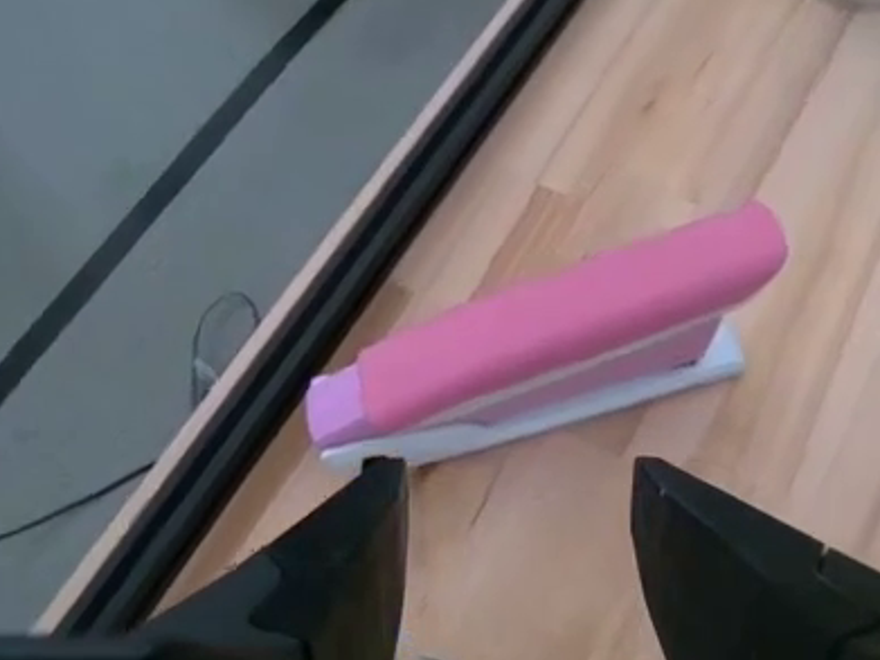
Q1. From the jaws, how far left or right is the pink stapler at (595, 339)?
A1. 1.3 inches right

Q2. tcp to the pink stapler at (595, 339) along the approach axis, how far
A2. 5.0 inches

